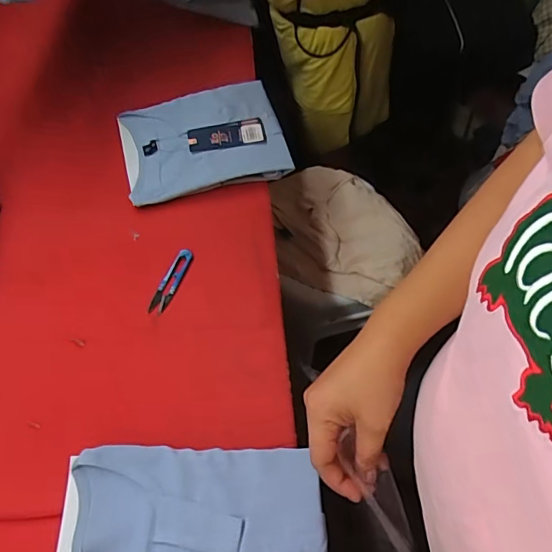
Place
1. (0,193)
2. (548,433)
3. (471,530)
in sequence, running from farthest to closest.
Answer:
(0,193), (471,530), (548,433)

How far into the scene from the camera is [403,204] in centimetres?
202.8

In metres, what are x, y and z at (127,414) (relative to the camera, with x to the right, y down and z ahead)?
(-0.175, 0.162, 0.564)

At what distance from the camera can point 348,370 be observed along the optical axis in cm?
42.9

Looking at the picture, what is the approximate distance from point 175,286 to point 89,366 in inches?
5.79

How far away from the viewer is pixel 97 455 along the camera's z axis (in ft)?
1.630

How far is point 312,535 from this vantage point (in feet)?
1.499

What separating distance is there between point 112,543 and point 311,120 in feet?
3.094

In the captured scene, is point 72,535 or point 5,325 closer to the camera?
point 72,535

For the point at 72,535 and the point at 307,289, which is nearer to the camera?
the point at 72,535

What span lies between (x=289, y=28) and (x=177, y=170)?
489 mm

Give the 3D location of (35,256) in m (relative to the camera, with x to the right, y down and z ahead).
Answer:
(-0.342, -0.028, 0.677)

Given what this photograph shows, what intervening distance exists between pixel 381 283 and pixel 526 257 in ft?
2.080

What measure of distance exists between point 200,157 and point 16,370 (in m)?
0.394

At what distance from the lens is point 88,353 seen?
59.7 cm

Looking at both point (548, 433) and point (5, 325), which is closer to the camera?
point (548, 433)

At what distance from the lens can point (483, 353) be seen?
27.4cm

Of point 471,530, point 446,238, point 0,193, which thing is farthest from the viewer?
point 0,193

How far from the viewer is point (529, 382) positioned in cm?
23.6

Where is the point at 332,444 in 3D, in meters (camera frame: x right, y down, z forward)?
(0.049, 0.146, 0.423)

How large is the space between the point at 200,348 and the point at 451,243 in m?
0.328

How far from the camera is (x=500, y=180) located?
0.430 m

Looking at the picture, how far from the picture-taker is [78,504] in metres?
0.472
